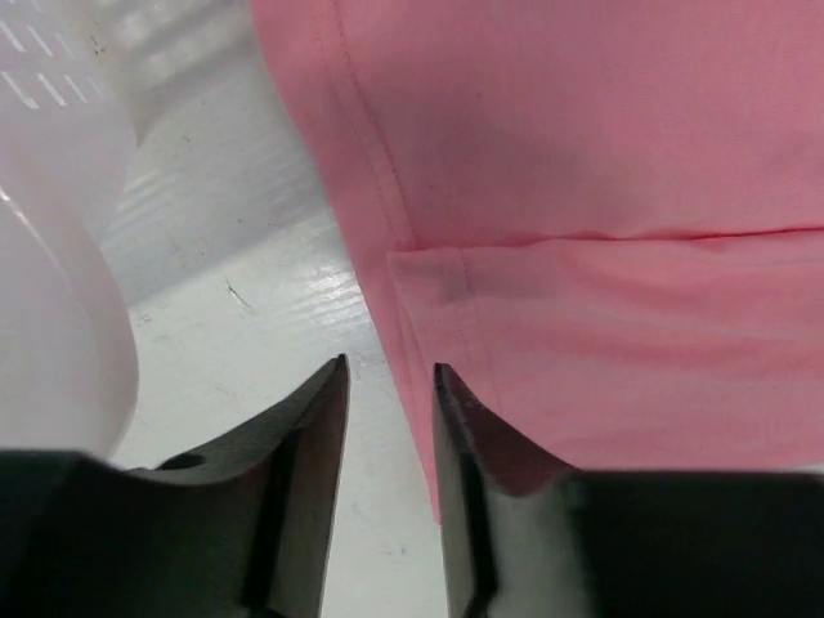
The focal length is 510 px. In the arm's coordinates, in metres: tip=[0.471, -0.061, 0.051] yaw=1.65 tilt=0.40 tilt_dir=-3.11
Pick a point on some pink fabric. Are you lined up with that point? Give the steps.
Pink fabric: at (576, 187)
Going straight down, the gripper lands at: (392, 313)
Error right in the picture ~ 0.058 m
Error up in the picture ~ 0.047 m
Picture right, in the arm's axes = (cos(yaw), sin(yaw)) = (cos(1.65), sin(1.65)) = (-0.079, 0.997)
Picture up, in the arm's axes = (-sin(yaw), cos(yaw)) = (-0.997, -0.079)
Move = error right * picture right + error up * picture up = 0.058 * (-0.079, 0.997) + 0.047 * (-0.997, -0.079) = (-0.051, 0.054) m
Goal = tip + move = (0.471, -0.061) + (-0.051, 0.054) = (0.420, -0.007) m
Length of the move = sqrt((-0.051)**2 + 0.054**2) = 0.074 m
Lined up (within 0.02 m)? 0.074 >= 0.02, so no
